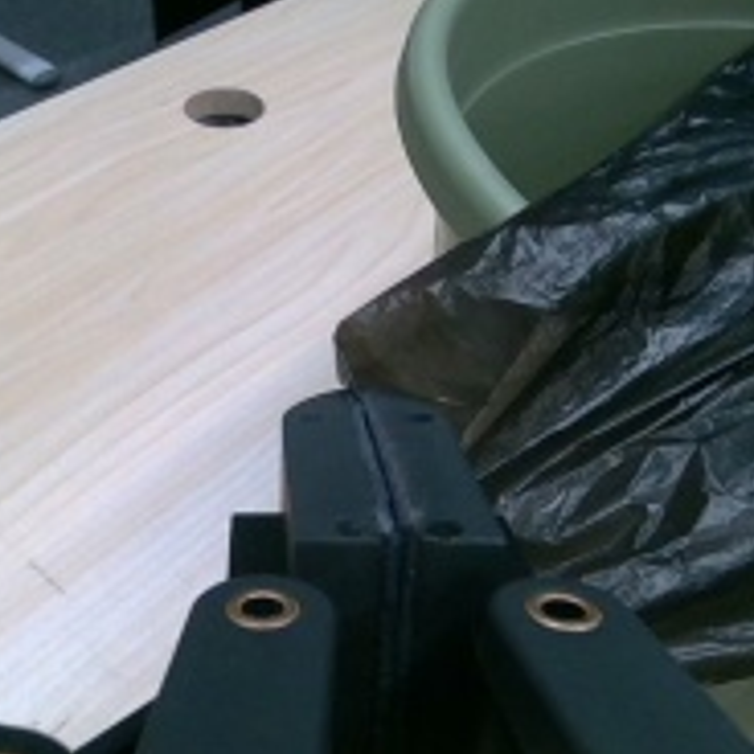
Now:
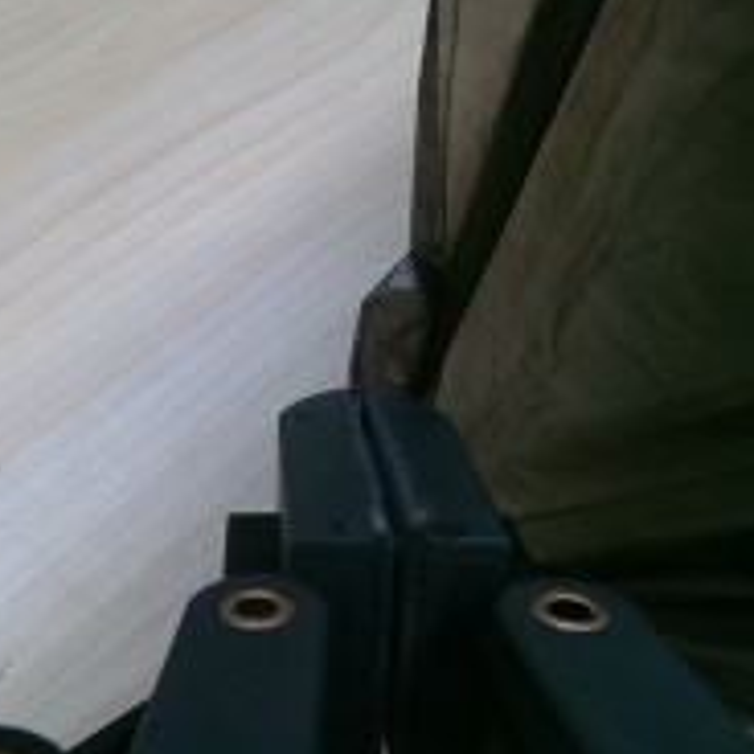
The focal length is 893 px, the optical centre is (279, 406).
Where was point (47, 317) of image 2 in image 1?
[93, 488]
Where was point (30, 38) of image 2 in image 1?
[81, 291]
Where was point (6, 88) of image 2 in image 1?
[64, 327]
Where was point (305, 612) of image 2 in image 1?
on the gripper
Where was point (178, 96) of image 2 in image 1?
[184, 329]
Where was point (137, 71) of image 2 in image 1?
[155, 312]
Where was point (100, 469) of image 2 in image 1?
[129, 589]
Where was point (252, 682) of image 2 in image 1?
on the gripper
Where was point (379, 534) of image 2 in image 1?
on the gripper
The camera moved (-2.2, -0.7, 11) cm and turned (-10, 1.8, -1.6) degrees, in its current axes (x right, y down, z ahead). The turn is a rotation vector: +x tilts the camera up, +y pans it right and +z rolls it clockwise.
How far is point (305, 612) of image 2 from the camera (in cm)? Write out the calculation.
Same point in image 1: it moves with the camera, so can't triangulate
Estimated depth ≈ 7.2 cm
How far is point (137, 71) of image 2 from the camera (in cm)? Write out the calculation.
Same point in image 1: (155, 312)
Lens distortion: small
Without the rotation = (155, 312) rotated by (10, -1.8, 1.6) degrees = (126, 145)
Disparity in y = 145 - 71 = 74 px
Pixels from centre = 145 - 406 = -261 px
Depth = (focal length * move down - pixels from centre * move ahead) / disparity = (893 * (-0.7) - (-261) * 11) / 74 = (-625.1 - (-2871)) / 74 = 2245.9 / 74 = 30.4 cm
